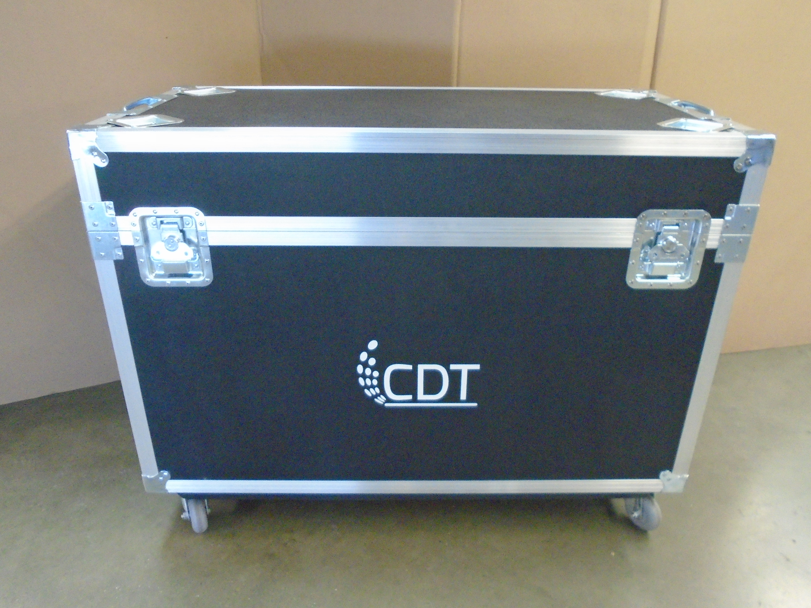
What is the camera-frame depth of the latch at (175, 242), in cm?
91.8
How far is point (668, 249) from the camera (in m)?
0.915
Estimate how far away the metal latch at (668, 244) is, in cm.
92.5
